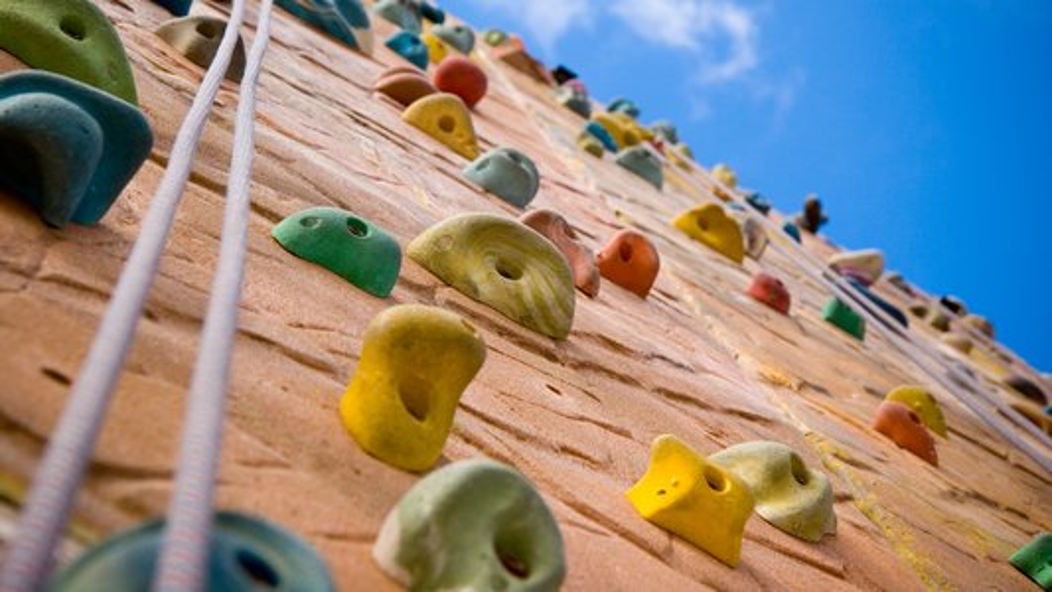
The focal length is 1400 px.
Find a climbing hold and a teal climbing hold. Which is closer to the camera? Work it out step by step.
Climbing hold: at (411, 383), depth ≈ 105.6 cm
Teal climbing hold: at (344, 247), depth ≈ 132.7 cm
Comparison: 105.6 < 132.7
Closer to the camera: climbing hold
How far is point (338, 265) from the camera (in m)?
1.325
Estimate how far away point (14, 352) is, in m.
0.924
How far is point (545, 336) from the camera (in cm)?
151.6
